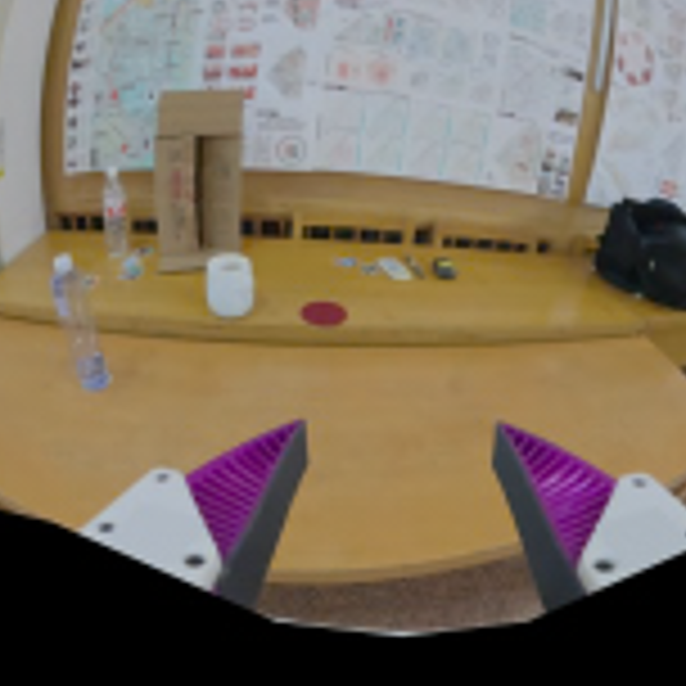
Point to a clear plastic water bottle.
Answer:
(83, 322)

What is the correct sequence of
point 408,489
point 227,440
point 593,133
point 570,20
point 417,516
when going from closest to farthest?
1. point 417,516
2. point 408,489
3. point 227,440
4. point 570,20
5. point 593,133

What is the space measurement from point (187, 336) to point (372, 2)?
94.6 centimetres

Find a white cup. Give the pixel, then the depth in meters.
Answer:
[227,286], 0.682 meters

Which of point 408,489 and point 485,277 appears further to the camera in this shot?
point 485,277

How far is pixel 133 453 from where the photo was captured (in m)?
0.50

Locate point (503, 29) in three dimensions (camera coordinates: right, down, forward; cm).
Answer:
(42.9, -87.8, 78.3)

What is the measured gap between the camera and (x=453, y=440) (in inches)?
23.12

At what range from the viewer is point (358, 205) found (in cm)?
110.0

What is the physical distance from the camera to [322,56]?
32.93 inches

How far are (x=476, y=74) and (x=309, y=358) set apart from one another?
2.927 ft

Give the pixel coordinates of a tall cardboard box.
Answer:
(200, 173)

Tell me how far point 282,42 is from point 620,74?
1.11 meters

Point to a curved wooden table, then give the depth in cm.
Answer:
[394,408], 64.1 cm

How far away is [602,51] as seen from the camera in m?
0.79

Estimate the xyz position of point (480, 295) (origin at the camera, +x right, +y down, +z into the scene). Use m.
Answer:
(0.324, -0.108, 0.891)

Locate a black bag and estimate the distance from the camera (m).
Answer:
[674,254], 0.811 m

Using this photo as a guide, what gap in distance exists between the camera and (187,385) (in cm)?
63.7

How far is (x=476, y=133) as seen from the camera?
976mm

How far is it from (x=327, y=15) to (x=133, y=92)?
59.6cm

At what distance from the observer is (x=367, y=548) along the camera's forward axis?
1.420 feet
